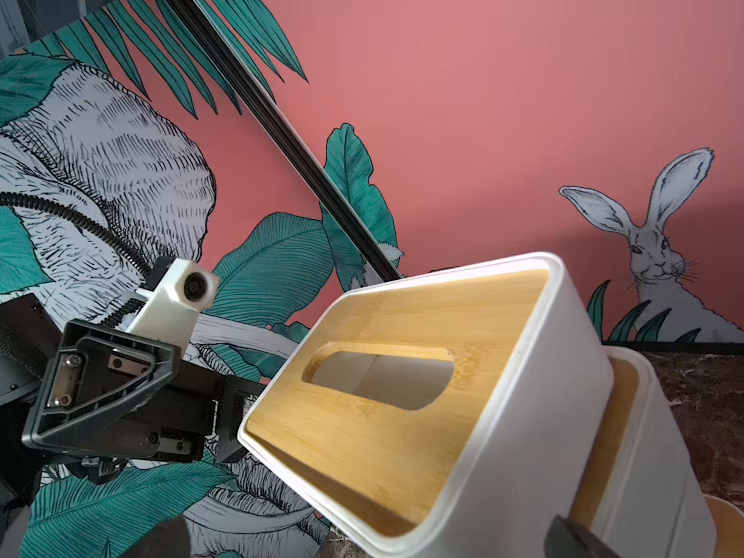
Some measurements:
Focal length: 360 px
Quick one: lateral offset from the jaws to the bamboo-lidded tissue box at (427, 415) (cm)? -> right 2.2
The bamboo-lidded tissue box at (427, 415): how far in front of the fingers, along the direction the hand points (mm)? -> 42
